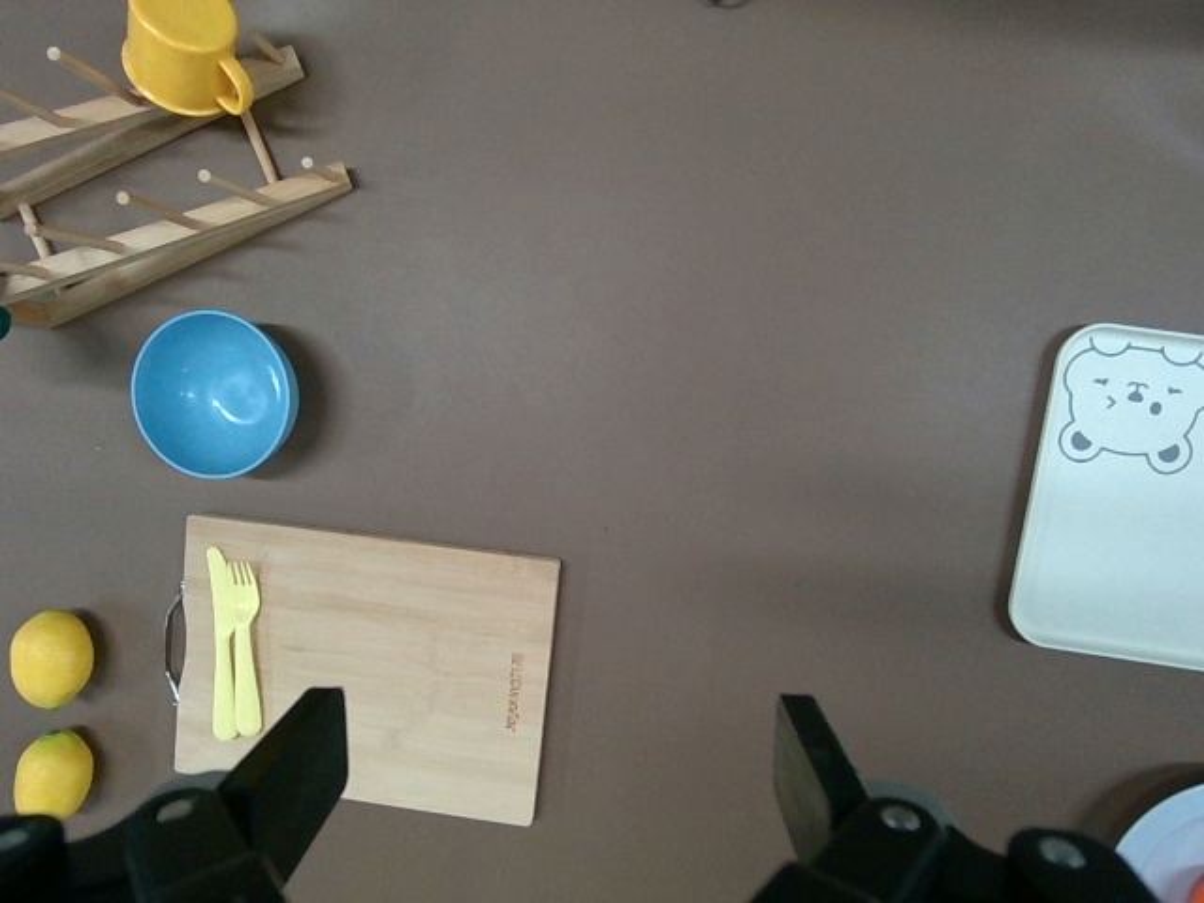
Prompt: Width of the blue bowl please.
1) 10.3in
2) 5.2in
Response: 2) 5.2in

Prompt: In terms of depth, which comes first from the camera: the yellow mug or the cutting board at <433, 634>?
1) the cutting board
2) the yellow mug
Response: 2) the yellow mug

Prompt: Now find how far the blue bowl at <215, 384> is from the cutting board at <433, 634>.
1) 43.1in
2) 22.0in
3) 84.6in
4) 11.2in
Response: 4) 11.2in

